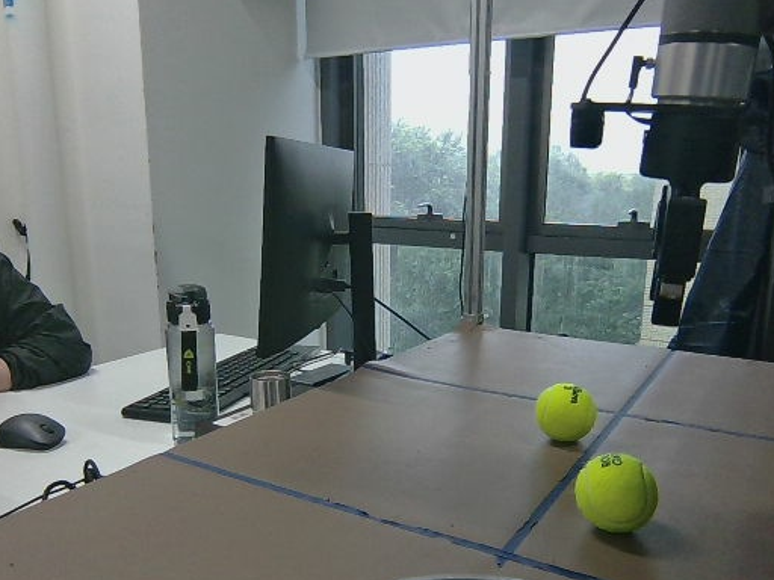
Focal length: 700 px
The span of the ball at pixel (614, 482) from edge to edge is 66mm.
